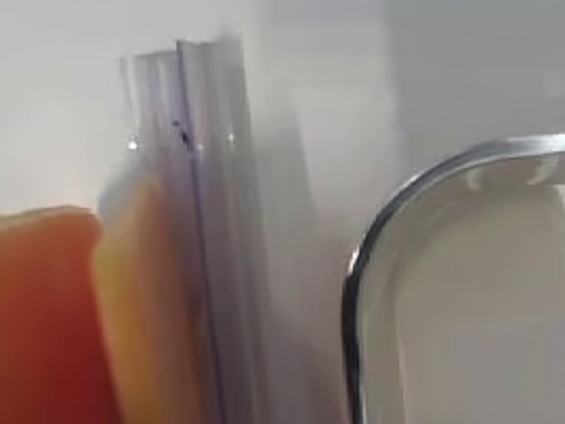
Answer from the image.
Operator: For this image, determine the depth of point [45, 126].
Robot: 19.7 cm
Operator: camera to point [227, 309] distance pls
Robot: 19.9 cm
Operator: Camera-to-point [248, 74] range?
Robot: 19.5 cm
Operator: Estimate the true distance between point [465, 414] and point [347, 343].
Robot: 2.7 cm
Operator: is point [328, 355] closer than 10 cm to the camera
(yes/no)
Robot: no
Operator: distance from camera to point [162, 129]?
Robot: 19.6 cm
